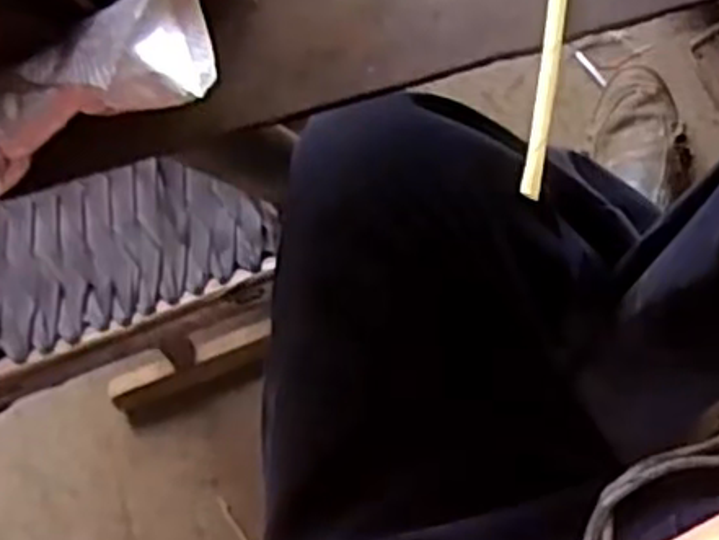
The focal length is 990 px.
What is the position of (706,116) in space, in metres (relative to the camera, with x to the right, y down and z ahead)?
(0.343, -0.151, 0.929)

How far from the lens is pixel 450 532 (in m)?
0.407

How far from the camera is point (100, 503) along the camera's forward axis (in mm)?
1038

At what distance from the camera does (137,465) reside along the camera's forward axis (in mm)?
1035

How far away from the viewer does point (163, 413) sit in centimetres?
102.6

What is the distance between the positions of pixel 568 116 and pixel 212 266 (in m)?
0.417

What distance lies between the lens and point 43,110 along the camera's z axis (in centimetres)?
32.1

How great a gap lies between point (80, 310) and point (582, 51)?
525 mm

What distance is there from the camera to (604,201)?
2.295 ft

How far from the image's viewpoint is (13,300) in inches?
29.80

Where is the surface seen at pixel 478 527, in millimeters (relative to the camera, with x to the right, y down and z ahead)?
(51, 106, 406)

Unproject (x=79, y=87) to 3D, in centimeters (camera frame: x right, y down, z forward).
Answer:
(-8.2, -5.6, 31.6)

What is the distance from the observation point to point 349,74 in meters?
0.328

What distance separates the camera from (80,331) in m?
0.739
